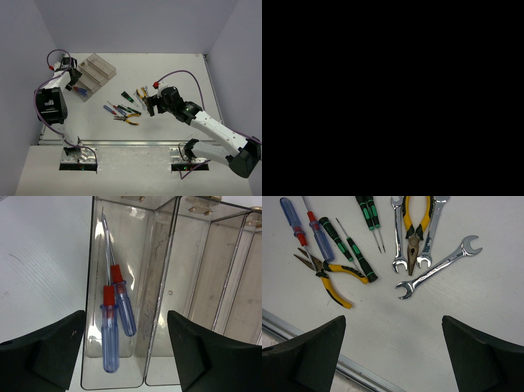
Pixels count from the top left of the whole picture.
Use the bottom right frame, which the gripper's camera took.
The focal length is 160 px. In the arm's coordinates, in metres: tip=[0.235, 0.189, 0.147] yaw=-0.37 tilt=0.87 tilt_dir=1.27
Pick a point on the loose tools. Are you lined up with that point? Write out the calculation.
Loose tools: pixel (376, 223)
Going straight down, the gripper lands at: (401, 309)
Offset right in the picture ≈ -0.043 m
Offset up in the picture ≈ 0.164 m
Picture right, in the arm's axes = (cos(yaw), sin(yaw)) = (cos(-0.37), sin(-0.37)) = (0.932, -0.362)
Picture up, in the arm's axes = (-sin(yaw), cos(yaw)) = (0.362, 0.932)
Move = offset right × picture right + offset up × picture up = -0.043 × (0.932, -0.362) + 0.164 × (0.362, 0.932) = (0.019, 0.168) m
New position = tip + move = (0.235, 0.189) + (0.019, 0.168) = (0.254, 0.357) m
Distance to move = √(0.019² + 0.168²) = 0.169 m
Lined up (within 0.02 m)? 0.169 ≥ 0.02, so no
